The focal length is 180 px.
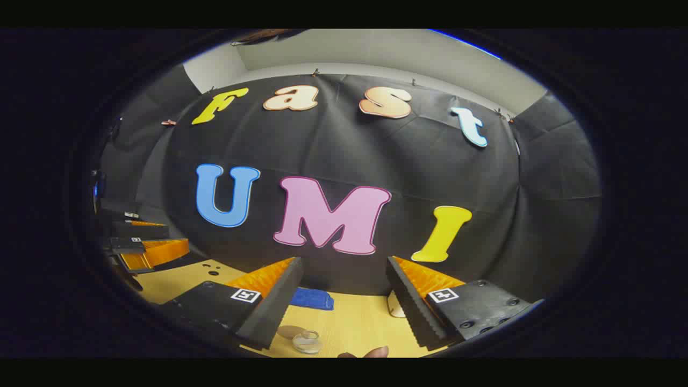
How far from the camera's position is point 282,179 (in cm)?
60.4

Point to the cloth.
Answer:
(312, 299)

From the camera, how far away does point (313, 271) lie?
0.633 metres

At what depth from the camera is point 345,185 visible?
0.605 meters

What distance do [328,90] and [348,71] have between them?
233 millimetres

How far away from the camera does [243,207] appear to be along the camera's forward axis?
600 millimetres

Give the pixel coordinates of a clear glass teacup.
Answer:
(307, 342)

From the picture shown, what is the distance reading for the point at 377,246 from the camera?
24.74 inches

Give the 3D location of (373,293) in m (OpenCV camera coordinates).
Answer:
(0.135, 0.512, 0.684)

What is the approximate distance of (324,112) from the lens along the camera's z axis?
0.595m

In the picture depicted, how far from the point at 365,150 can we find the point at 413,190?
24.7cm

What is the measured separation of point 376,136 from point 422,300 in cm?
62.6

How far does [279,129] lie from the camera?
0.598 m

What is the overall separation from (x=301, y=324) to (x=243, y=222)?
0.507m

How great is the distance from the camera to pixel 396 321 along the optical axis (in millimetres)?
513

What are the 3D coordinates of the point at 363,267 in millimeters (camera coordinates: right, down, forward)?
(75, 322, 639)
